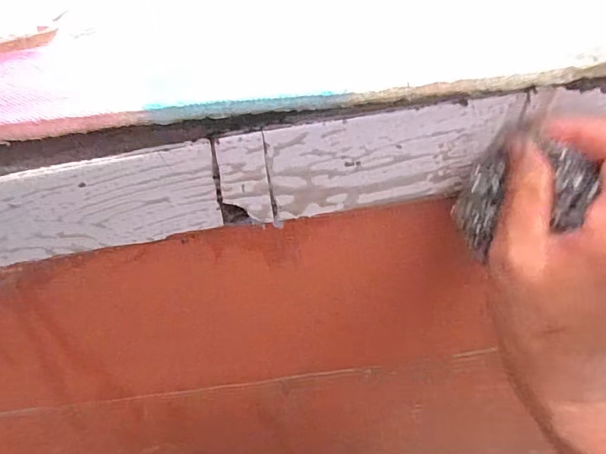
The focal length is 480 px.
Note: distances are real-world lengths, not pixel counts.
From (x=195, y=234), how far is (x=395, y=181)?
0.113m

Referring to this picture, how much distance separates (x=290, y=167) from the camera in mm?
243

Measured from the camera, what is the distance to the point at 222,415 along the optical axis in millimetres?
420

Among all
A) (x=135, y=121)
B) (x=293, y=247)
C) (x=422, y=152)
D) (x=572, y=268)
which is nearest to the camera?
(x=135, y=121)

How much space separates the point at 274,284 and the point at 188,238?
0.245 feet

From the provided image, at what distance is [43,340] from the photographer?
0.953ft

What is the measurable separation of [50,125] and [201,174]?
0.073 metres

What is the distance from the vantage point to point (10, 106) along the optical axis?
0.658ft

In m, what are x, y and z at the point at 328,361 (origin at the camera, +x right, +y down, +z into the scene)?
(0.017, 0.104, 0.383)

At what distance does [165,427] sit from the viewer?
16.31 inches

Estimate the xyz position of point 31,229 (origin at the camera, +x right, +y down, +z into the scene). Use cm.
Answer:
(-13.8, 0.1, 22.4)

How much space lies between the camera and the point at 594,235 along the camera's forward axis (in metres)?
0.220

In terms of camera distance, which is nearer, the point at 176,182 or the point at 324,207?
the point at 176,182

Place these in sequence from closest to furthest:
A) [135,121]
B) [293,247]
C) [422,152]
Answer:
[135,121]
[422,152]
[293,247]

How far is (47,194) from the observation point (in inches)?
8.36

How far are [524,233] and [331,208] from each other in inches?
3.63

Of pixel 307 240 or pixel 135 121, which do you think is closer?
pixel 135 121

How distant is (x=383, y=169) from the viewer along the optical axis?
0.850 feet

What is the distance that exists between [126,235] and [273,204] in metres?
0.081

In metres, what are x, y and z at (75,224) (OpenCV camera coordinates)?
(-0.117, -0.001, 0.230)

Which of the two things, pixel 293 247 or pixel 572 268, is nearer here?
pixel 572 268

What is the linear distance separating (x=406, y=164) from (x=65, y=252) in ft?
0.616

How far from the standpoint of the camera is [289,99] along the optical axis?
210 millimetres
